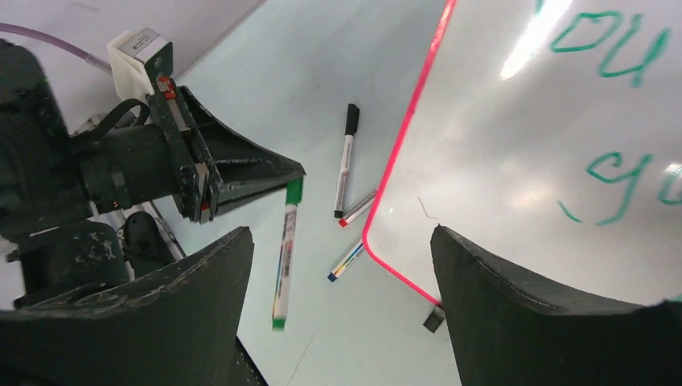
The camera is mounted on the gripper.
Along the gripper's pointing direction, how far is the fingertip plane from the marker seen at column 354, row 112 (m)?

0.260

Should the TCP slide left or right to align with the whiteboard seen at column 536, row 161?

right

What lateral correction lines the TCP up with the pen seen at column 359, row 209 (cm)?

right 1.7

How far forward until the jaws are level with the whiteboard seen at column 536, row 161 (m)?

0.076

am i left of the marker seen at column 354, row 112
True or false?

True.

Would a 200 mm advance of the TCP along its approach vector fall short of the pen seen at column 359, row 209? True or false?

False.

